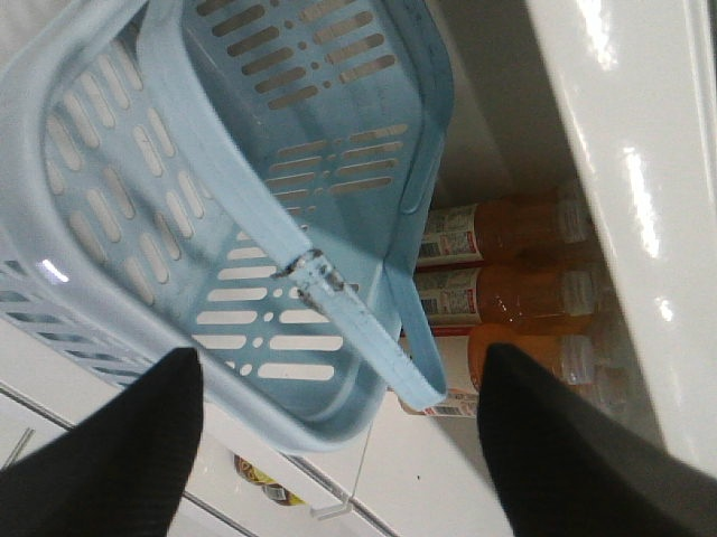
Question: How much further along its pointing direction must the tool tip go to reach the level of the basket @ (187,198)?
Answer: 29.2 cm

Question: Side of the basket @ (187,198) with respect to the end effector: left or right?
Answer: left

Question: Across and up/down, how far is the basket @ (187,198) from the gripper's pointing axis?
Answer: 11.1 cm to the left, 4.5 cm down

